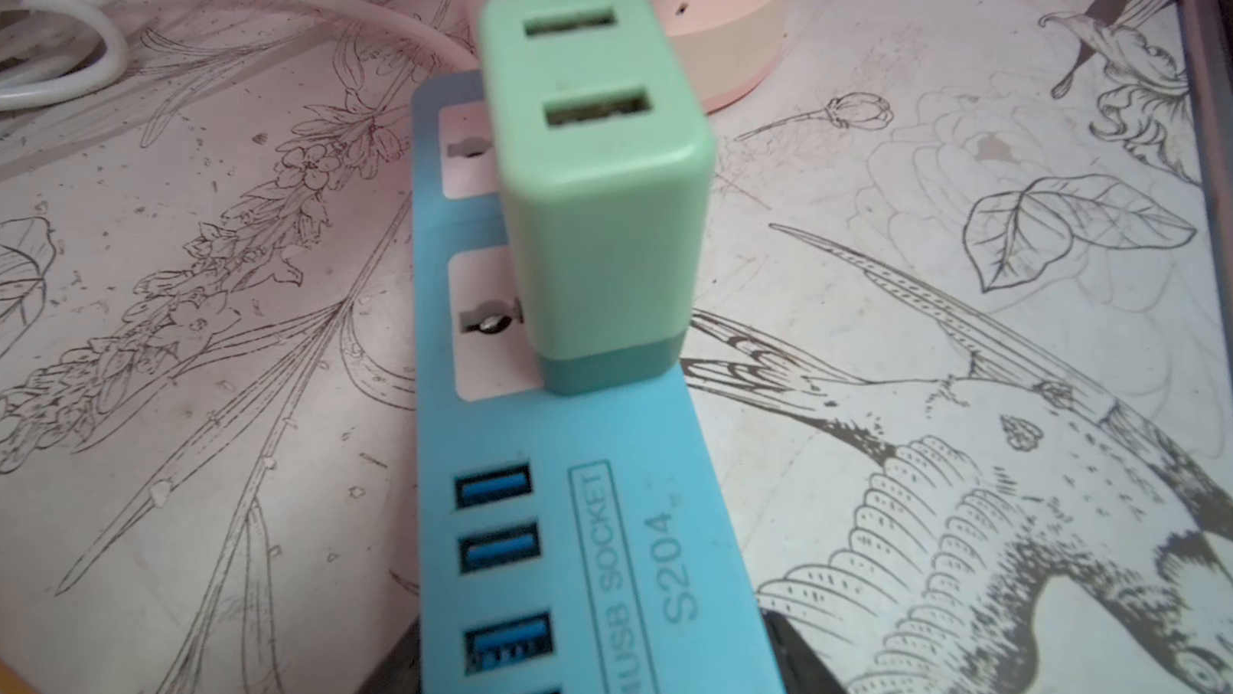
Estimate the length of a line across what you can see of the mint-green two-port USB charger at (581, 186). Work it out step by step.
Actual size ≈ 2.4 cm
Edges: (502, 199), (713, 167)
Size in pixels = sqrt((713 - 502)^2 + (199 - 167)^2) = 213 px
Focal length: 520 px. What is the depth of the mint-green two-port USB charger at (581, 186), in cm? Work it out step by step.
Depth = focal length * actual size / size in pixels = 520 * 2.4 / 213 = 5.9 cm
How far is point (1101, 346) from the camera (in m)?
0.127
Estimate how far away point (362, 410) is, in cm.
12.5
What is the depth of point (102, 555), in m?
0.109
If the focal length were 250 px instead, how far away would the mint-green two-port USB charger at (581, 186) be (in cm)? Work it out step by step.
Depth = focal length * actual size / size in pixels = 250 * 2.4 / 213 = 2.8 cm
